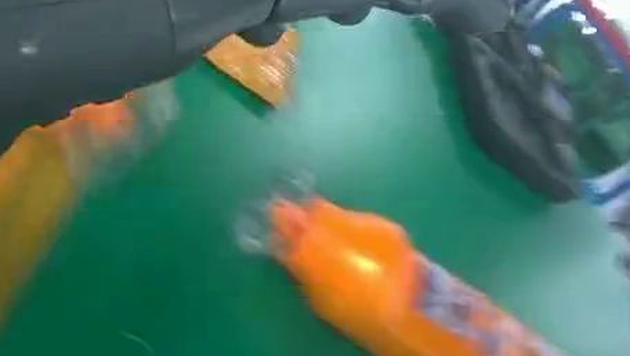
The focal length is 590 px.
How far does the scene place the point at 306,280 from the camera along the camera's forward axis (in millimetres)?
355

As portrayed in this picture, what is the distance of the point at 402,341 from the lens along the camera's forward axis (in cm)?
35.6

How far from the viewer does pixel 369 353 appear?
383mm

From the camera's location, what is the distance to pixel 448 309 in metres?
0.37

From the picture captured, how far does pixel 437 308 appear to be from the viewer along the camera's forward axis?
1.194 feet
